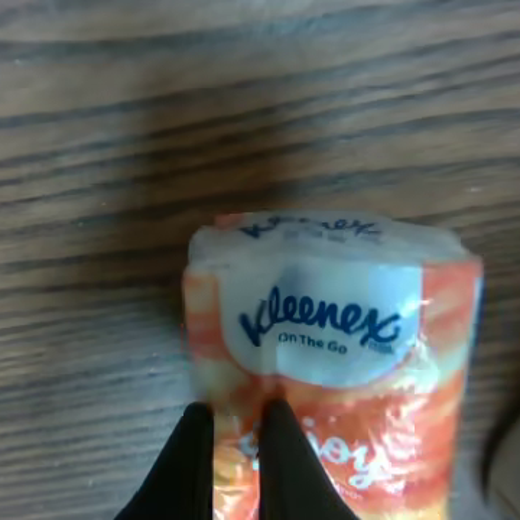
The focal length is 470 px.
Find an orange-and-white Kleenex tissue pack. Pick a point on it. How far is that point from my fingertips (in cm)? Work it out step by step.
Where the fingertips would meet: at (226, 427), depth ≈ 9.5 cm
Orange-and-white Kleenex tissue pack: at (334, 293), depth ≈ 8.2 cm
Ahead = object depth - fingertip depth = 8.2 - 9.5 = -1.3 cm
Right of the fingertips ≈ 1.9 cm
Down from the fingertips ≈ -2.8 cm
Distance = √(ahead² + right² + down²) = √((-1.3)² + 1.9² + (-2.8)²) = 3.6 cm
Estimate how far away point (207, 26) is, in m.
0.087
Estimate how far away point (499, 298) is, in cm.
10.7
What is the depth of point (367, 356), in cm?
8.4
